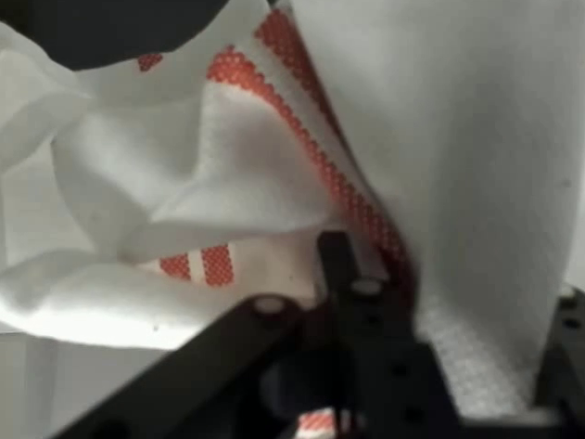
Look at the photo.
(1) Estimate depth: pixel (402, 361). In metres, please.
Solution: Looks like 0.100 m.
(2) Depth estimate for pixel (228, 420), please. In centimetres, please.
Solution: 10.5 cm from the camera.
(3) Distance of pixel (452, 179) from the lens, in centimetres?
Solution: Pixel (452, 179) sits about 12.9 cm away.
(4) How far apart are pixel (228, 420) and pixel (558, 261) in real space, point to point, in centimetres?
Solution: Just about 6.4 cm.
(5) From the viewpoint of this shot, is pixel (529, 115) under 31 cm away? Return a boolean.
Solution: True
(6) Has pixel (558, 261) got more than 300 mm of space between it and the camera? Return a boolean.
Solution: False
